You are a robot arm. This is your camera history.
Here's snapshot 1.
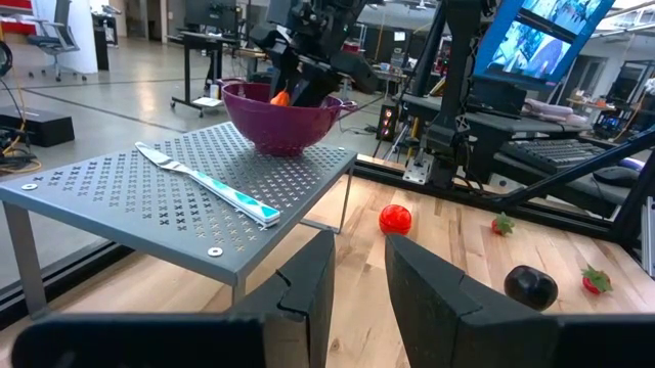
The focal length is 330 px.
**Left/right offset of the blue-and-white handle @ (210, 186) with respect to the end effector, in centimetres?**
left 12.3

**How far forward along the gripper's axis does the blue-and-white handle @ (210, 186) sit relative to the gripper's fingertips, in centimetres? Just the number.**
19.4

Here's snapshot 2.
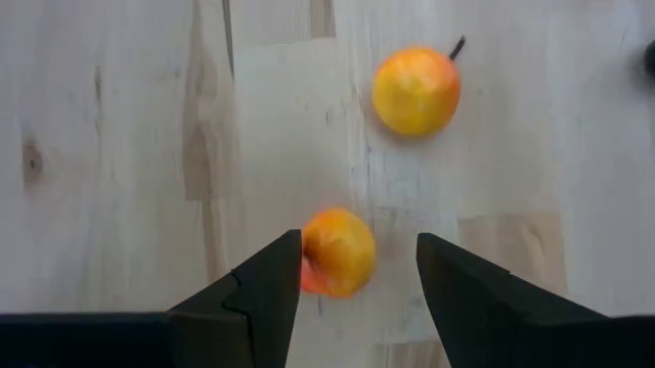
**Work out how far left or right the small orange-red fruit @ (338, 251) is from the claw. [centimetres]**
left 0.8

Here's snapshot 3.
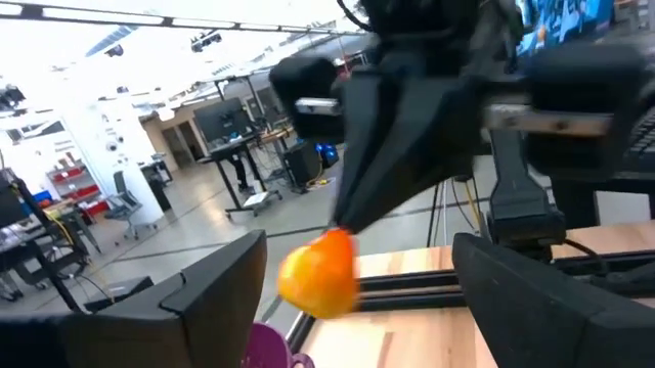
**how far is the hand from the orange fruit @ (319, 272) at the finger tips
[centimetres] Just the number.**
2.4

